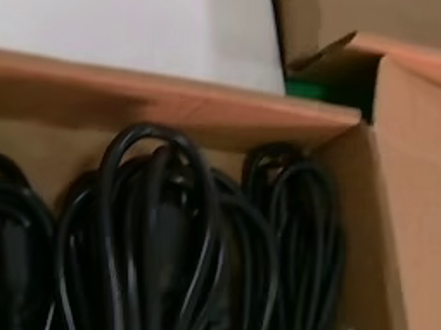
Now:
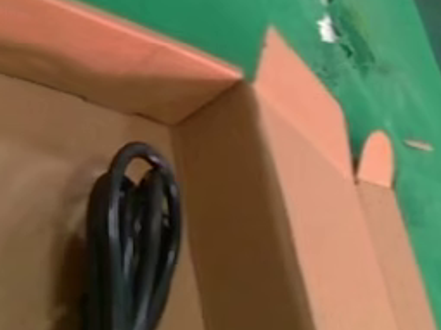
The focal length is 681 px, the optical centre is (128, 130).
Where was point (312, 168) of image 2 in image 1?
out of view
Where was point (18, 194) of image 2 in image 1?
out of view
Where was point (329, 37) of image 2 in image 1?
out of view
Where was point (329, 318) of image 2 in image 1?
out of view
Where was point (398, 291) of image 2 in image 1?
out of view
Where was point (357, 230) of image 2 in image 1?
out of view
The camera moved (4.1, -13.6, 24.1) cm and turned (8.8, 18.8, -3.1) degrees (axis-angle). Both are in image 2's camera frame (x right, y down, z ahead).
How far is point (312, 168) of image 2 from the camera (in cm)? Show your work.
Match in image 1: out of view, so can't triangulate
Depth ~ 36.7 cm
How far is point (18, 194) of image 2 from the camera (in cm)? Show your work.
Match in image 1: out of view, so can't triangulate
Depth ~ 26.8 cm
